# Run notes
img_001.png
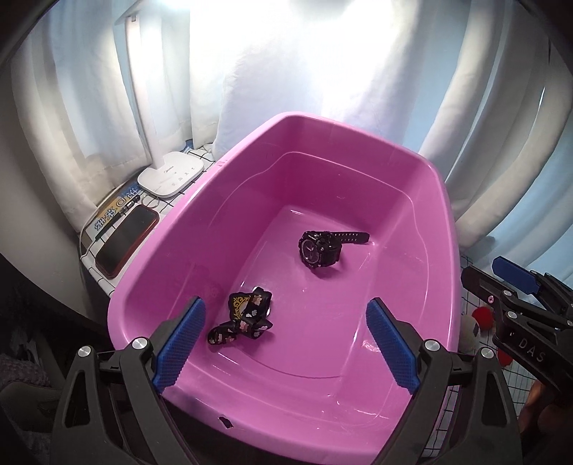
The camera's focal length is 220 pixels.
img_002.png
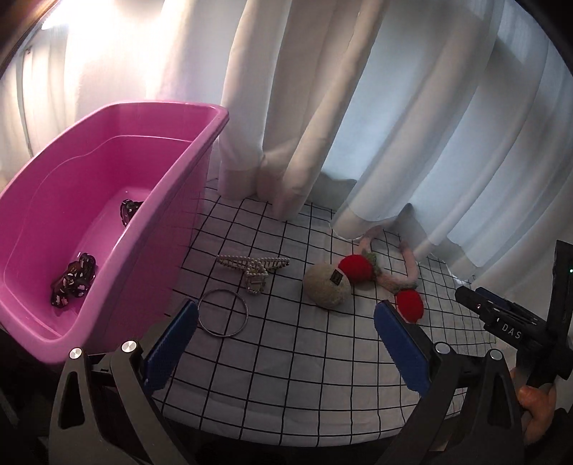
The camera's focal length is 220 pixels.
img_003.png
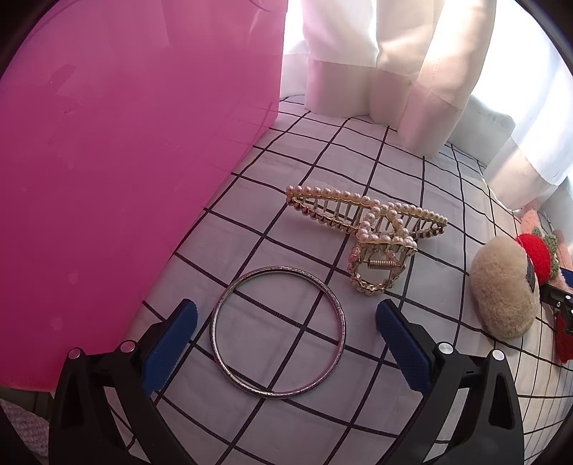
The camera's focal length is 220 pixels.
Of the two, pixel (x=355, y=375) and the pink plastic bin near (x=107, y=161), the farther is pixel (x=355, y=375).
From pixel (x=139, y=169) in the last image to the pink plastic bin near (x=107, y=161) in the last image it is 18 mm.
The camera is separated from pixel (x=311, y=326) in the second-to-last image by 297 mm.
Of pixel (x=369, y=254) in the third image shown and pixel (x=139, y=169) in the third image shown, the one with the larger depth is pixel (x=369, y=254) in the third image shown.
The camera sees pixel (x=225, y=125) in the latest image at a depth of 124 mm.
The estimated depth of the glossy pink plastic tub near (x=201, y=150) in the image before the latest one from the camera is 184 mm.
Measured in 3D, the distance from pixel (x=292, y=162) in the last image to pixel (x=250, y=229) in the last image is 73 mm.
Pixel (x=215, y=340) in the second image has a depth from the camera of 250 mm.
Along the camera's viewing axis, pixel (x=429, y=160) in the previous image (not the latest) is 279 mm out.
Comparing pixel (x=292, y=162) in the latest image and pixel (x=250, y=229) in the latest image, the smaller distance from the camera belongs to pixel (x=250, y=229) in the latest image.
